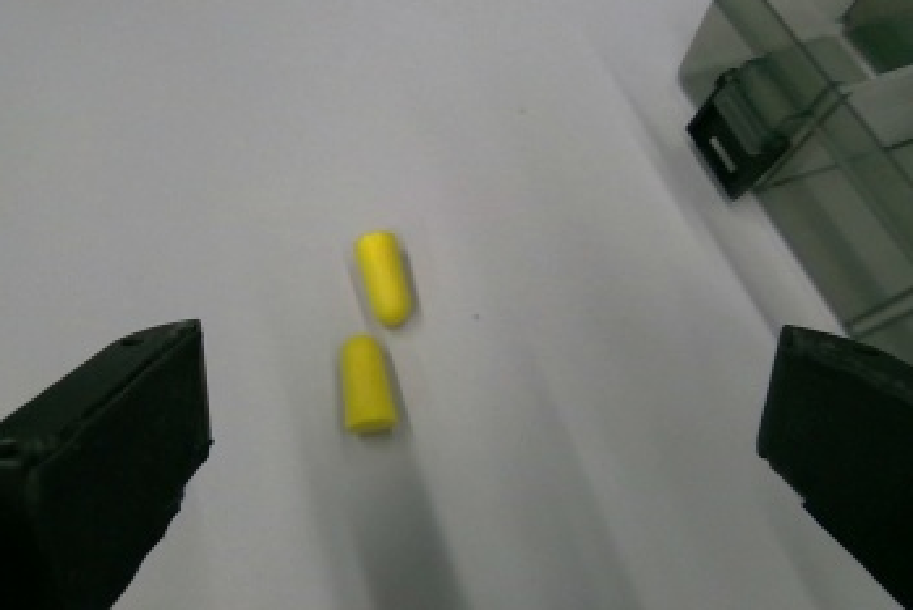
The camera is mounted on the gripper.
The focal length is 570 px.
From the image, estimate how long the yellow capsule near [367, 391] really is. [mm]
24 millimeters
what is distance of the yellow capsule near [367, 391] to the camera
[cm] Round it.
14 centimeters
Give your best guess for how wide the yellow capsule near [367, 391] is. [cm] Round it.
1 centimeter
